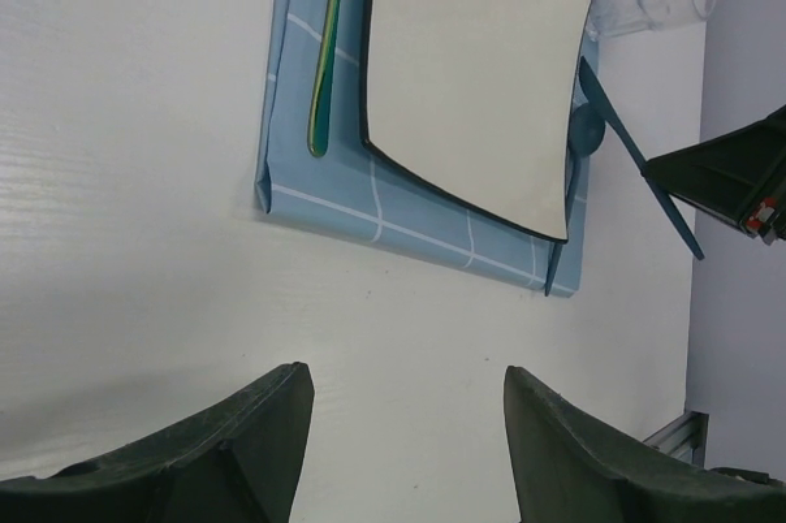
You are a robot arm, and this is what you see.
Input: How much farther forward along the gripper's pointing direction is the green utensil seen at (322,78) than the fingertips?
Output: 6.4in
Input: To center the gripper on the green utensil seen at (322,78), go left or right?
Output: left
